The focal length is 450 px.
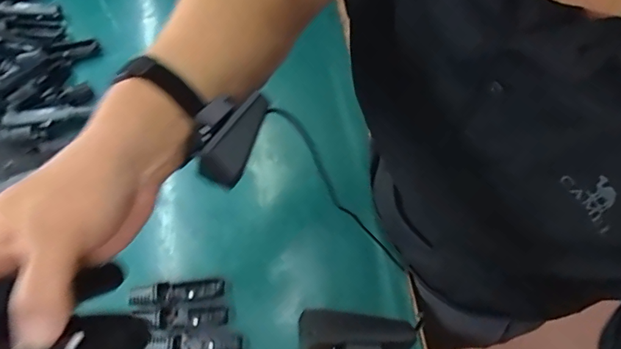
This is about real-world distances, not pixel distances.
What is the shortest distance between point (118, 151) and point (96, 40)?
23.75 inches

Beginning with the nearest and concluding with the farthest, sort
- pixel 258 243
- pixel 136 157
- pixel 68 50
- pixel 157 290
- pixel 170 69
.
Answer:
pixel 136 157 → pixel 170 69 → pixel 157 290 → pixel 258 243 → pixel 68 50

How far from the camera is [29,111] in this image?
0.657m

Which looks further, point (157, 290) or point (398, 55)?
point (157, 290)

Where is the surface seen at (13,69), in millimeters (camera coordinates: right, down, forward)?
(-455, -161, 690)

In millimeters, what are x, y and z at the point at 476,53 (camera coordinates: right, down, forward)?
(100, -73, 271)

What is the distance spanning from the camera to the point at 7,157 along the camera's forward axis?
25.01 inches

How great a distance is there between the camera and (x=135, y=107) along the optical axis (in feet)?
0.906

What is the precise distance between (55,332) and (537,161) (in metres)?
0.269

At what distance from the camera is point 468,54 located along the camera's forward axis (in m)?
0.278

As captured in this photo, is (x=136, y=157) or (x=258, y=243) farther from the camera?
(x=258, y=243)

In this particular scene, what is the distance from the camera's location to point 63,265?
221 millimetres

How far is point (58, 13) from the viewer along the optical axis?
78.0cm

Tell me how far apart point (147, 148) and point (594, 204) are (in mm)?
255

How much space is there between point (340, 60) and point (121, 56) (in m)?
0.388

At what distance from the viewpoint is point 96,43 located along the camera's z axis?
0.762 metres

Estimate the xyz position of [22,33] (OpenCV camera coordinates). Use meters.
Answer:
(-0.476, -0.232, 0.744)

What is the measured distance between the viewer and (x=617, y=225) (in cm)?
22.8

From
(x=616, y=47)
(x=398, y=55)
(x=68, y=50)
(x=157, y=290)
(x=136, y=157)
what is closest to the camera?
(x=616, y=47)

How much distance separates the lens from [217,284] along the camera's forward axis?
59.7 cm

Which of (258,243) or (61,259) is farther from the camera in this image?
(258,243)

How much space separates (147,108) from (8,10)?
677 mm

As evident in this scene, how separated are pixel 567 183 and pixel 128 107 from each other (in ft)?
0.846
